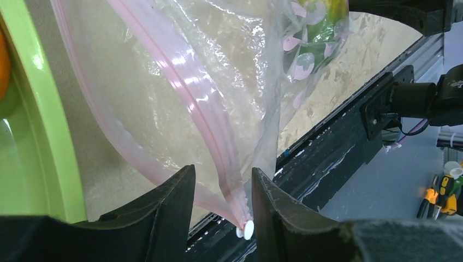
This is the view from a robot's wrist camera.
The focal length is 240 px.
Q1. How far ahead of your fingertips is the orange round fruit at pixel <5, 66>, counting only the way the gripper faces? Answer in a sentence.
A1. Along the tool axis, the orange round fruit at pixel <5, 66> sits beyond the tool tip by 2.4cm.

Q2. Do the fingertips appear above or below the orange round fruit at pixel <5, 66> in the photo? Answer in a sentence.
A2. In the photo, the fingertips are below the orange round fruit at pixel <5, 66>.

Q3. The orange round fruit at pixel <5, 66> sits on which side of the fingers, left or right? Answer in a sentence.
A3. To line up with the orange round fruit at pixel <5, 66>, the gripper must shift left.

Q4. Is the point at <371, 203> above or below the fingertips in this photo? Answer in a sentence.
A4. The point at <371, 203> appears below the fingertips in the photo.

